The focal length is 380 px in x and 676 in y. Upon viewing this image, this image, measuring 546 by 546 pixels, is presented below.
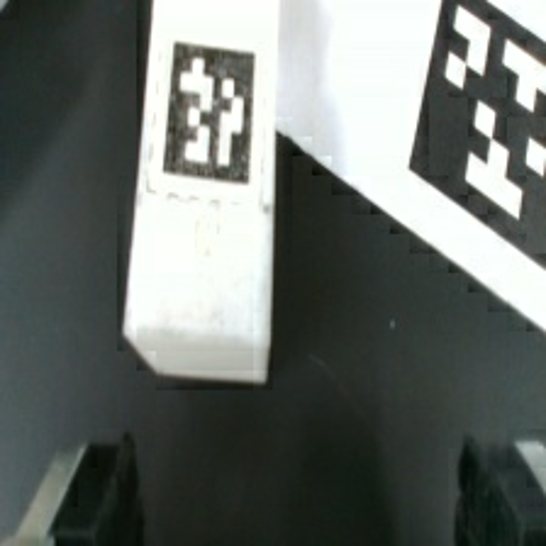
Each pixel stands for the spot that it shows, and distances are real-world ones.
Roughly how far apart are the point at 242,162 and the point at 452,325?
71 millimetres

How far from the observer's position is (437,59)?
13.3cm

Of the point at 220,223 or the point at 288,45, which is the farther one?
the point at 288,45

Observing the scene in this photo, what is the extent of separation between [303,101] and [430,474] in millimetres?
74

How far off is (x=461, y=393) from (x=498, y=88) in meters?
0.062

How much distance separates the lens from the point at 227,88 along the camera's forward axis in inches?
3.57

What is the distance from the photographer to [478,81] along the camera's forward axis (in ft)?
0.434

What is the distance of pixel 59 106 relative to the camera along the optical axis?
12.0 cm

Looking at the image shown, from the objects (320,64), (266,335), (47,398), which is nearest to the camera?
(266,335)

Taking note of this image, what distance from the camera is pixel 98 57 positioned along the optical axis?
12.4cm

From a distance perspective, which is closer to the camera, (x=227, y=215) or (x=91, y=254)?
(x=227, y=215)

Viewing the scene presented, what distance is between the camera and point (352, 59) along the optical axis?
13.0 centimetres

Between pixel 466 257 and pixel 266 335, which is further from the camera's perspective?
pixel 466 257

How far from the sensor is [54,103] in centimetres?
12.0

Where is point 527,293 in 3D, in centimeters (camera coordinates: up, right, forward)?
(-0.4, 7.8, 12.1)

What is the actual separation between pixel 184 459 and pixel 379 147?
0.264 ft

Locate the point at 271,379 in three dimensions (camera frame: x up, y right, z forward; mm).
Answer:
(-18, -1, 110)

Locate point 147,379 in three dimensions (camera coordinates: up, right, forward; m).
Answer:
(-0.017, -0.036, 0.108)

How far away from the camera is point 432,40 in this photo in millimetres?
134

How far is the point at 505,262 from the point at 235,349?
3.56 inches

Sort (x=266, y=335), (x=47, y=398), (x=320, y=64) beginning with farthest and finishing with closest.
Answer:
(x=320, y=64) → (x=47, y=398) → (x=266, y=335)

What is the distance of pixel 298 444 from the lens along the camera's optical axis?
0.108 metres

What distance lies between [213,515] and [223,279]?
1.64 inches
